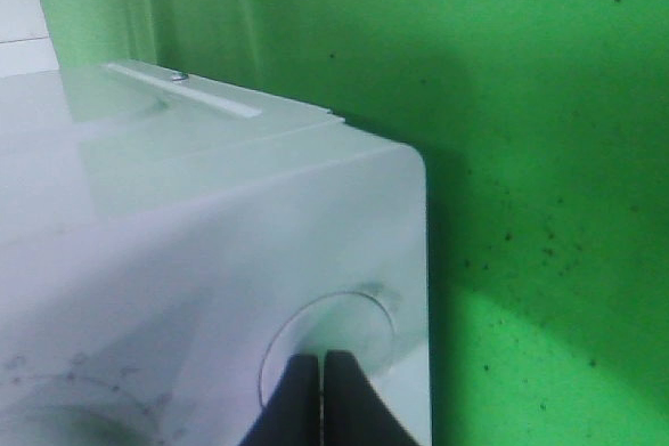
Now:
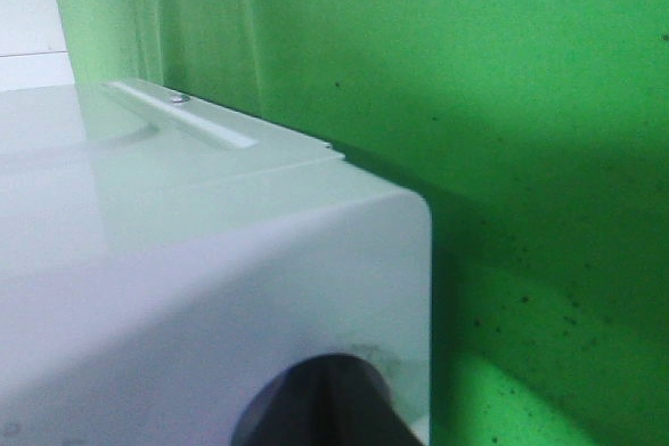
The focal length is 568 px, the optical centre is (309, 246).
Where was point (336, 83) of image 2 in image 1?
[330, 54]
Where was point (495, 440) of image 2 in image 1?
[486, 368]
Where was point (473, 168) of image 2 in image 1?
[460, 123]
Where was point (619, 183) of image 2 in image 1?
[585, 125]
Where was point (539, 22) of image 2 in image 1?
out of view
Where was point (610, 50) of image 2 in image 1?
[574, 10]
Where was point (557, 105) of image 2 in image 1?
[531, 61]
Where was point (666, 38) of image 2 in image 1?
out of view
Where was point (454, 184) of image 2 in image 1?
[443, 139]
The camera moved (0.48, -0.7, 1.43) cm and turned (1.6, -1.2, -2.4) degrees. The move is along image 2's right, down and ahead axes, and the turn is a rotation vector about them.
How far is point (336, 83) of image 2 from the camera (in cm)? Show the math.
Same point in image 1: (330, 54)
Lens distortion: small
Without the rotation = (330, 54) rotated by (-1.6, 1.2, 2.4) degrees = (349, 73)
Shift in x = 349 − 336 = 13 px
Pixels from centre = 349 − 309 = 40 px
Depth = (focal length × move right − pixels from centre × move ahead) / shift = (568 × 0.48 − 40 × 1.43) / 13 = (272.64 − 57.2) / 13 = 215.44 / 13 = 16.6 cm
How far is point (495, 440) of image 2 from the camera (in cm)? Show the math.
Same point in image 1: (486, 368)
Lens distortion: small
Without the rotation = (486, 368) rotated by (-1.6, 1.2, 2.4) degrees = (495, 393)
Shift in y = 393 − 440 = -47 px
Pixels from centre = 393 − 246 = 147 px
Depth = (focal length × move down − pixels from centre × move ahead) / shift = (568 × (-0.7) − 147 × 1.43) / (-47) = (-397.6 − 210.21) / (-47) = -607.81 / (-47) = 12.9 cm
